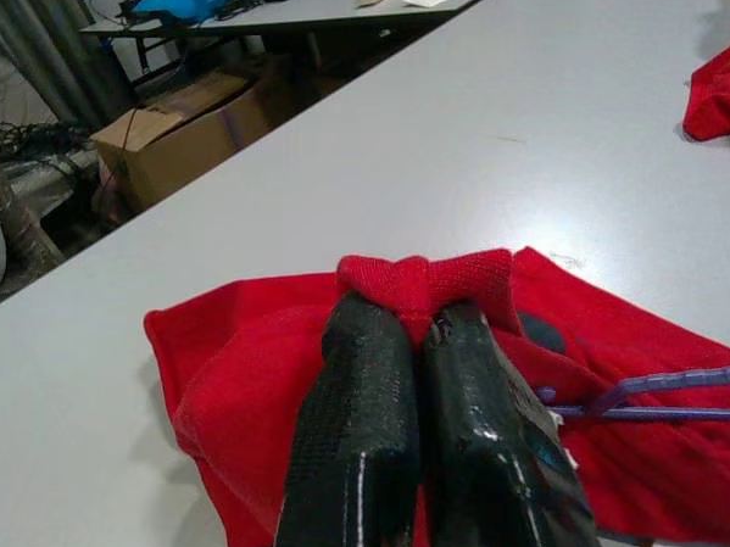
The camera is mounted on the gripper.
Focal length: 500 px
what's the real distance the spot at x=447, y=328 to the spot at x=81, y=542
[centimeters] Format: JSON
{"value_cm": 23.6}
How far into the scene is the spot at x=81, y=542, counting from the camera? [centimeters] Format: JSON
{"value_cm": 22.6}
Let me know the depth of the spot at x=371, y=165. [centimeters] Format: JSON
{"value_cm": 45.3}
